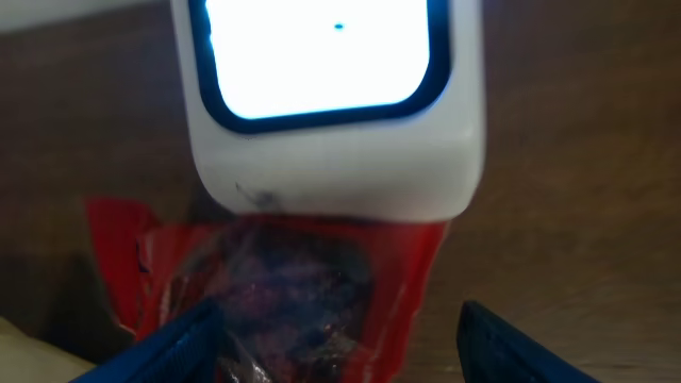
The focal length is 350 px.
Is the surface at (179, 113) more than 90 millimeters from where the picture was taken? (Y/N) Y.
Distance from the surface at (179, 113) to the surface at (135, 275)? Roughly 90 millimeters.
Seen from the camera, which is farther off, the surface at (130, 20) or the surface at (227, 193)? The surface at (130, 20).
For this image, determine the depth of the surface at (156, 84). Roughly 200 millimeters.
